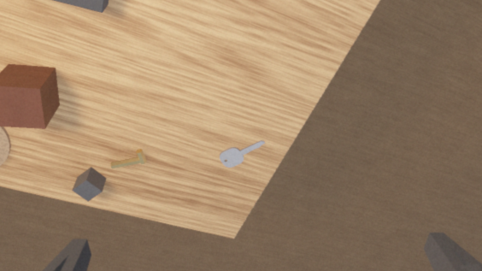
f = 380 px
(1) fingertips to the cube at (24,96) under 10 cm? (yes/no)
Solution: No
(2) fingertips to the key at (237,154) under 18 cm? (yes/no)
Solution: No
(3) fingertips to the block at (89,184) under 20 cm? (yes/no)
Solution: No
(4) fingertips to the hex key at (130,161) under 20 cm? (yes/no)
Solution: No
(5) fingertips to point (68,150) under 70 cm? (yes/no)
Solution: Yes
